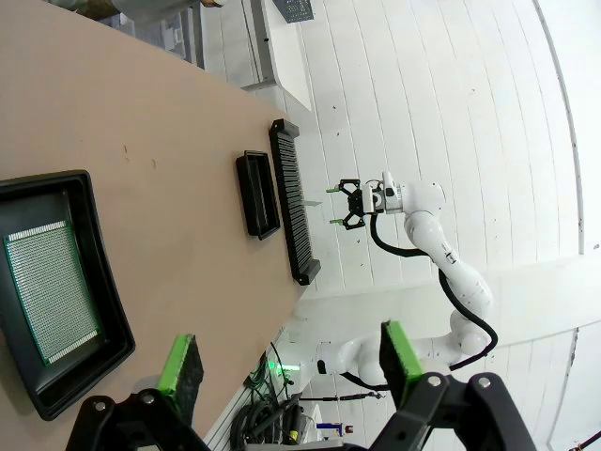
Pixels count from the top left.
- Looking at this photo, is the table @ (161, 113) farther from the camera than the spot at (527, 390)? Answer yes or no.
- no
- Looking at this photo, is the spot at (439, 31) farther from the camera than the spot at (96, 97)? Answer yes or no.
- yes
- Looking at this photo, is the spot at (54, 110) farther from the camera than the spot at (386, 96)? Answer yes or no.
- no
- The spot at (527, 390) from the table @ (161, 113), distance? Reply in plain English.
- It comes to 2.82 metres.
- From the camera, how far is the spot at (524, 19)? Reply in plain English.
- About 1.56 metres.
